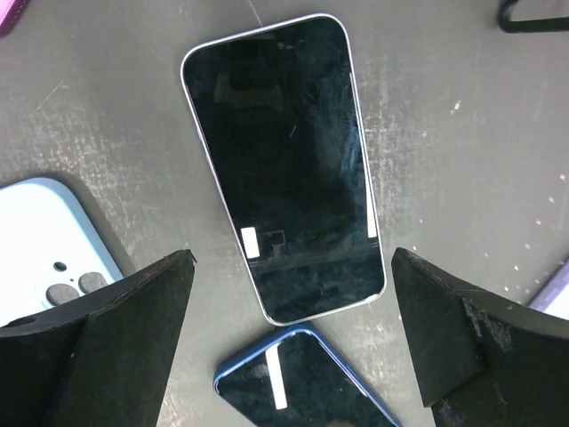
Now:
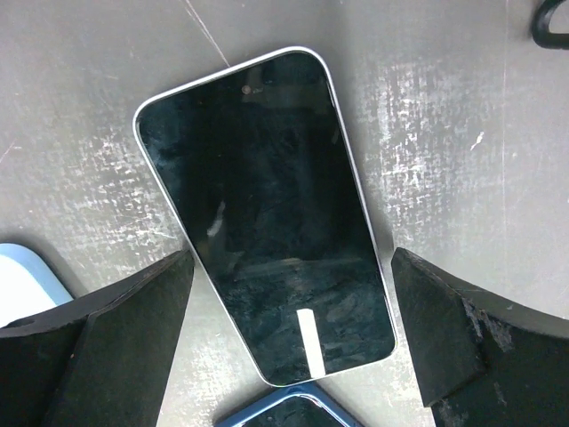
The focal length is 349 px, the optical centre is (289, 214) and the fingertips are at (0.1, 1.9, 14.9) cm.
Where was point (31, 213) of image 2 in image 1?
[69, 151]
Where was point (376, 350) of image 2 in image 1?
[366, 289]
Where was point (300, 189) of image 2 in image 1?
[316, 135]
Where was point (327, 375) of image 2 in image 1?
[323, 313]
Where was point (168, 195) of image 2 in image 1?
[203, 134]
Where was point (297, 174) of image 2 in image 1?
[315, 122]
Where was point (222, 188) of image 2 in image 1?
[251, 129]
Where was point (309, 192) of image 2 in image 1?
[324, 139]
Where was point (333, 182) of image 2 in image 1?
[343, 133]
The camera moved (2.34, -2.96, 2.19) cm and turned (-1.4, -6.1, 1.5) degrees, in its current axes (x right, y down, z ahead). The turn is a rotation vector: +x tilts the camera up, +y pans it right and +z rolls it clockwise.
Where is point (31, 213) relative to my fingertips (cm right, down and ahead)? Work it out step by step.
In image 1: (69, 151)
Lens distortion: small
Without the rotation = (69, 151) rotated by (1.4, 6.1, -1.5) degrees = (115, 151)
Disparity in x = 115 - 31 = 84 px
Pixels from centre = 115 - 289 = -174 px
Depth = (focal length * move right - pixels from centre * move ahead) / disparity = (349 * 2.34 - (-174) * 2.19) / 84 = (816.66 - (-381.06)) / 84 = 1197.72 / 84 = 14.3 cm
Right of the camera = (x - centre x) * depth / focal length = (31 - 289) * 14.3 / 349 = -10.6 cm
Down from the camera = (y - centre y) * depth / focal length = (213 - 214) * 14.3 / 349 = 0.0 cm
From the fingertips = (right, down, depth) - fingertips = (-10.6, 0.0, 14.3) - (0.1, 1.9, 14.9) = (-10.7, -1.9, -0.6) cm
Would the fingertips close on that exact spot? no
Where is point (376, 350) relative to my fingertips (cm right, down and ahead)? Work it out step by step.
In image 1: (366, 289)
Lens distortion: small
Without the rotation = (366, 289) rotated by (1.4, 6.1, -1.5) degrees = (407, 280)
Disparity in y = 280 - 350 = -70 px
Pixels from centre = 280 - 214 = 66 px
Depth = (focal length * move down - pixels from centre * move ahead) / disparity = (349 * (-2.96) - 66 * 2.19) / (-70) = (-1033.04 - 144.54) / (-70) = -1177.58 / (-70) = 16.8 cm
Right of the camera = (x - centre x) * depth / focal length = (376 - 289) * 16.8 / 349 = 4.2 cm
Down from the camera = (y - centre y) * depth / focal length = (350 - 214) * 16.8 / 349 = 6.5 cm
From the fingertips = (right, down, depth) - fingertips = (4.2, 6.5, 16.8) - (0.1, 1.9, 14.9) = (4.1, 4.6, 1.9) cm
Would the fingertips close on that exact spot? no
